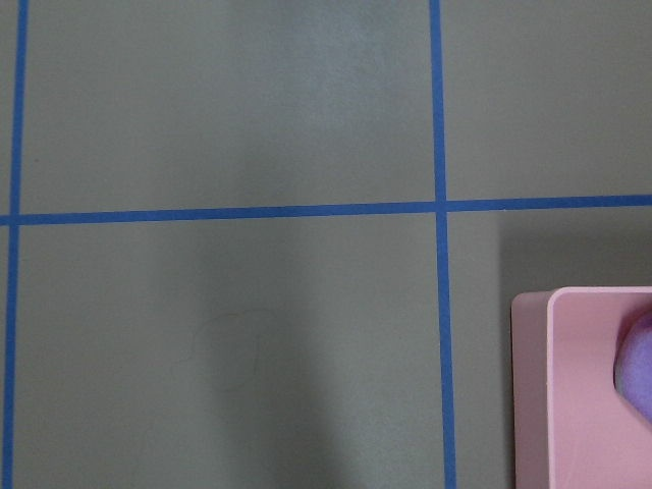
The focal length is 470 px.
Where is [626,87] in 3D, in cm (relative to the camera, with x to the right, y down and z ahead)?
(27.2, -14.2, 42.7)

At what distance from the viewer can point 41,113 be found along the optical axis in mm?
453

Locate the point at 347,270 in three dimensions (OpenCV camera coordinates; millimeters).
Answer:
(19, 25, 429)

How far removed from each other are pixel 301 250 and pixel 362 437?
176mm

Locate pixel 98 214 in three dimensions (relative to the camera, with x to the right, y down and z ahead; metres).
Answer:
(-0.216, -0.027, 0.444)

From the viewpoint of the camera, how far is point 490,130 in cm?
43.1

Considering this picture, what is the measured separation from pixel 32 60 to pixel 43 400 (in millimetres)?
326

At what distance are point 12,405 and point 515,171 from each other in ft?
1.679

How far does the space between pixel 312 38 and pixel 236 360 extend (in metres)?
0.308

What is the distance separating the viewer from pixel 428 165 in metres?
0.431

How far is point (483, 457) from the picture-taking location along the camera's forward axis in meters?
0.415

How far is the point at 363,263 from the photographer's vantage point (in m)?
0.429

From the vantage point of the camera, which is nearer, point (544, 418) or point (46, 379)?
point (544, 418)

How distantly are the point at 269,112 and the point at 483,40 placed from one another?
0.210 m

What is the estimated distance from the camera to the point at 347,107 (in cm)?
43.8

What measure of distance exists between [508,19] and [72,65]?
0.416m

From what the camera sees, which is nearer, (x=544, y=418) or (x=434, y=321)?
(x=544, y=418)

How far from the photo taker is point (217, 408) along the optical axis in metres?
0.428

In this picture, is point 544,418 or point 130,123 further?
point 130,123

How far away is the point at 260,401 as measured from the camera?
427 mm

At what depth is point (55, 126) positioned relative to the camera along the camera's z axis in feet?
1.481
